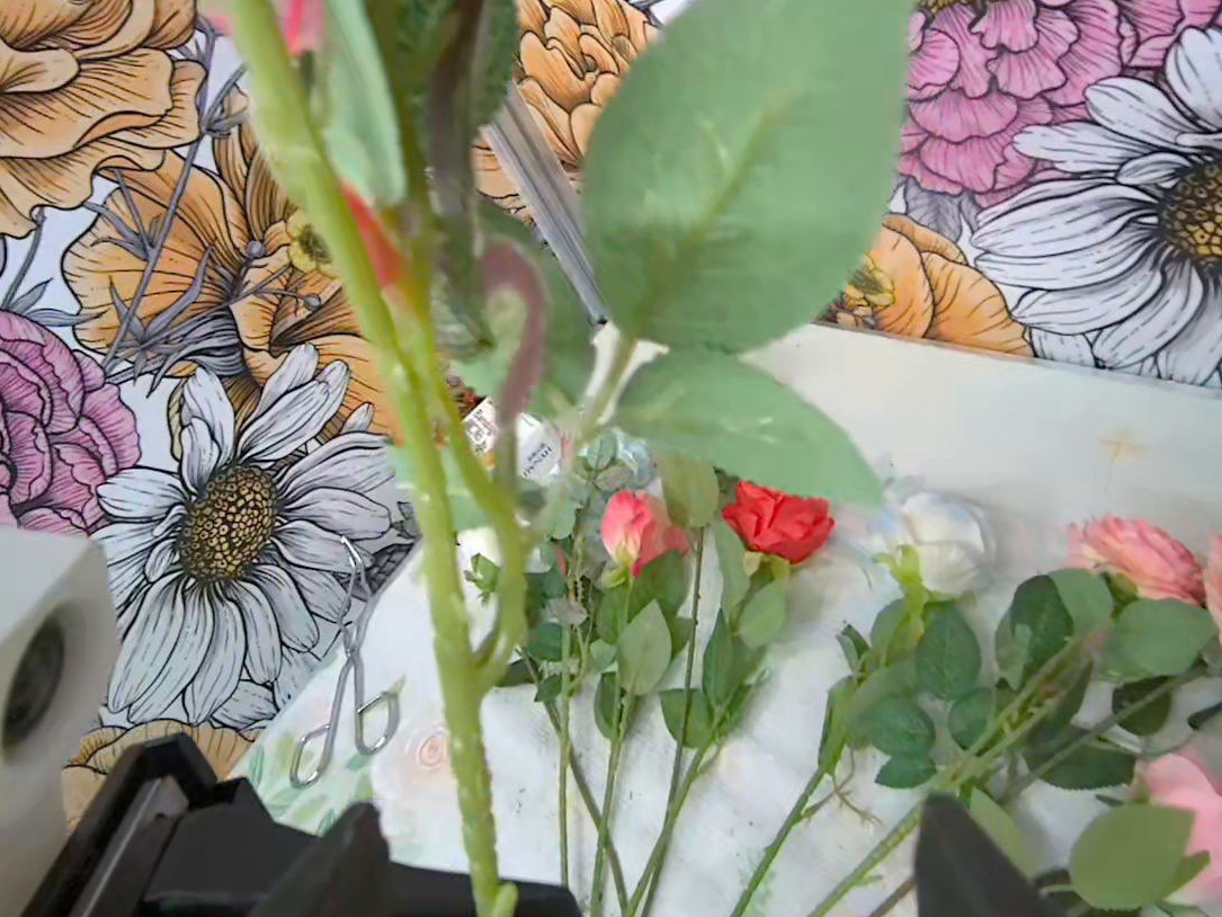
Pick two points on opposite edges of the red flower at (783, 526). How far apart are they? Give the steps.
Physical size ≈ 7.4 cm
Endpoints: (723, 513), (828, 536)
Size in the image = √((828 − 723)² + (536 − 513)²) = 107 px
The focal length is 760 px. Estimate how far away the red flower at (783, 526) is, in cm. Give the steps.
Distance from the camera = focal length × physical size / size in the image = 760 × 7.4 / 107 = 52.6 cm
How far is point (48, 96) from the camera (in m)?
0.53
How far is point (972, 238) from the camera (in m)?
0.55
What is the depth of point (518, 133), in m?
0.78
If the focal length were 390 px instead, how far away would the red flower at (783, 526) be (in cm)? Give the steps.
Distance from the camera = focal length × physical size / size in the image = 390 × 7.4 / 107 = 27.0 cm
